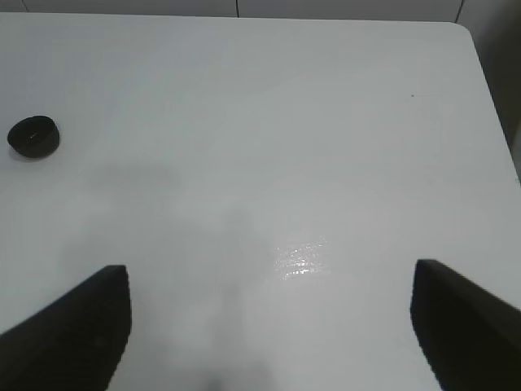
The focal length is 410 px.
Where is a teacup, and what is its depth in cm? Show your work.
Position in the image: (33, 137)
Edge pixels: (24, 118), (44, 157)
Span in pixels = √((44 - 24)² + (157 - 118)²) = 44 px
True span ≈ 5.4 cm
Distance = focal length × true span / span in pixels = 410 × 5.4 / 44 = 50.3 cm
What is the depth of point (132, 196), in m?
0.442
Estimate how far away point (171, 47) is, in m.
0.603
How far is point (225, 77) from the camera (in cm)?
56.2
